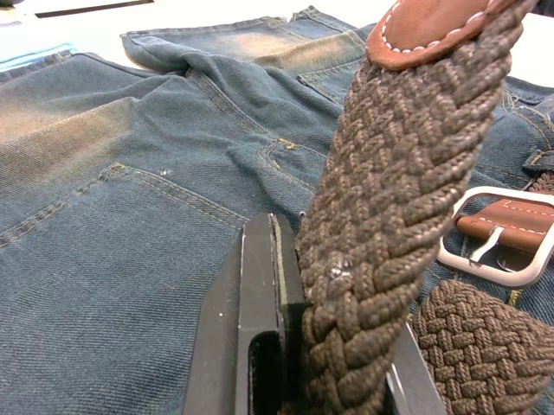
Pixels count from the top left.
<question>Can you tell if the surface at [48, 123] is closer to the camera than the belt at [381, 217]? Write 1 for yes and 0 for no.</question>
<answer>0</answer>
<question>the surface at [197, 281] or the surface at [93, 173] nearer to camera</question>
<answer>Going with the surface at [197, 281].</answer>
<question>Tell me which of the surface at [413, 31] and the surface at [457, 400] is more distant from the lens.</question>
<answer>The more distant is the surface at [457, 400].</answer>
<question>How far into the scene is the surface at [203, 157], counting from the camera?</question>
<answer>It's about 223 millimetres away.</answer>
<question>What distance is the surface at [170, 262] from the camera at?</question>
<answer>Estimated at 162 millimetres.</answer>
